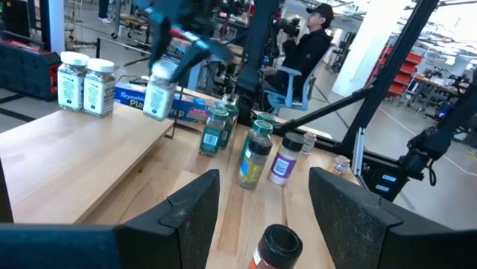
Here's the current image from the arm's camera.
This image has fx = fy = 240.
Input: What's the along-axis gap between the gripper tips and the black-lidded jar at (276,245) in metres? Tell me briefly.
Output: Roughly 0.103 m.
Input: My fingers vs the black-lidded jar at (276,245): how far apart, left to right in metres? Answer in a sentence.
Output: That's 0.028 m right.
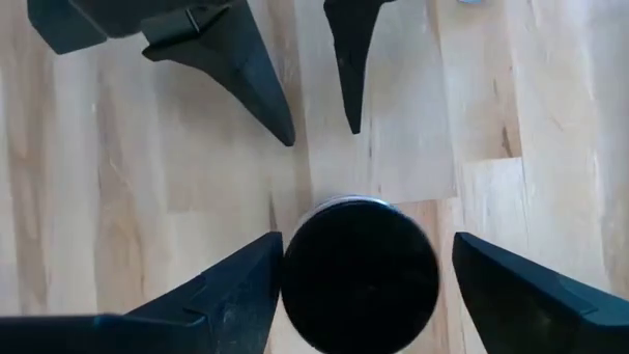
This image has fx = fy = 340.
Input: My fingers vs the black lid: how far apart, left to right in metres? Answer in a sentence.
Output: That's 0.003 m left.
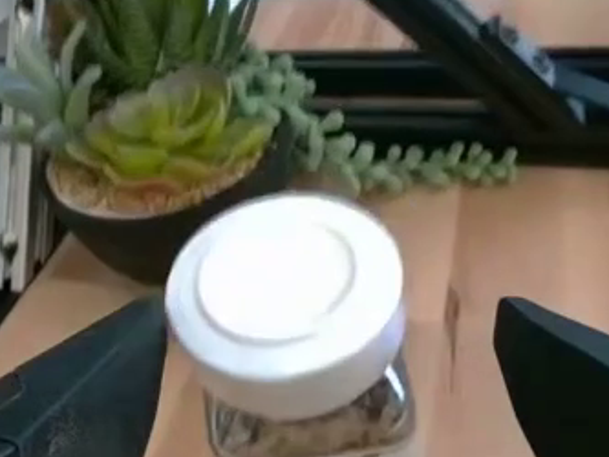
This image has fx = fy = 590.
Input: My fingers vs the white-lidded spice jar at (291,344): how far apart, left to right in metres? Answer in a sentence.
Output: That's 0.008 m left.
